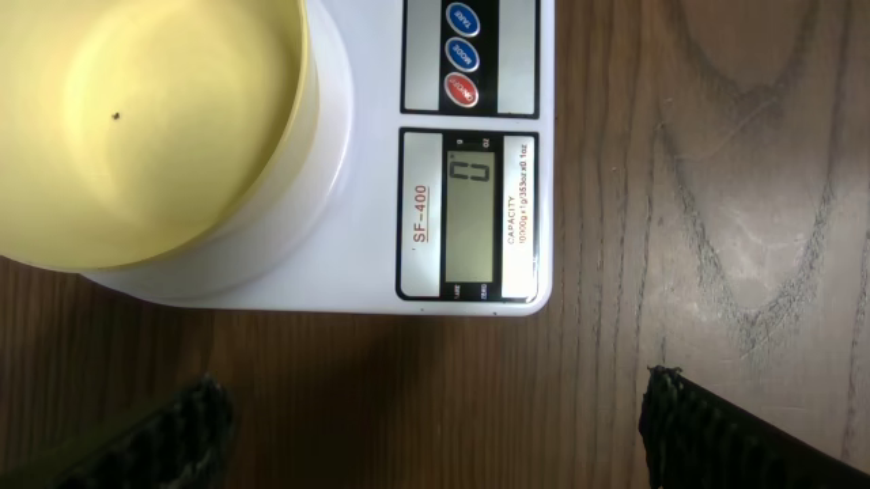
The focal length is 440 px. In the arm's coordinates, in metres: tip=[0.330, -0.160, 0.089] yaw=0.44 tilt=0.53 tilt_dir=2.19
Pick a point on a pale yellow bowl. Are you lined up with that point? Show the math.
Pale yellow bowl: at (155, 87)
Where the gripper would land: (458, 338)
Gap right in the image ≈ -0.111 m
Gap up in the image ≈ 0.095 m
Image right, in the arm's axes = (cos(yaw), sin(yaw)) = (cos(0.44), sin(0.44)) = (0.905, 0.426)
Image up, in the arm's axes = (-sin(yaw), cos(yaw)) = (-0.426, 0.905)
Move = gap right · image right + gap up · image up = -0.111 · (0.905, 0.426) + 0.095 · (-0.426, 0.905) = (-0.141, 0.039) m
Goal = tip + move = (0.330, -0.160) + (-0.141, 0.039) = (0.189, -0.121) m
Distance to move = √((-0.141)² + 0.039²) = 0.146 m
Lined up (within 0.02 m)? 0.146 ≥ 0.02, so no
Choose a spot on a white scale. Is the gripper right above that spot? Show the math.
White scale: at (405, 230)
Where the gripper would land: (458, 338)
Gap right in the image ≈ -0.020 m
Gap up in the image ≈ 0.045 m
Image right, in the arm's axes = (cos(yaw), sin(yaw)) = (cos(0.44), sin(0.44)) = (0.905, 0.426)
Image up, in the arm's axes = (-sin(yaw), cos(yaw)) = (-0.426, 0.905)
Move = gap right · image right + gap up · image up = -0.020 · (0.905, 0.426) + 0.045 · (-0.426, 0.905) = (-0.037, 0.032) m
Goal = tip + move = (0.330, -0.160) + (-0.037, 0.032) = (0.293, -0.128) m
Distance to move = √((-0.037)² + 0.032²) = 0.049 m
Lined up (within 0.02 m)? 0.049 ≥ 0.02, so no
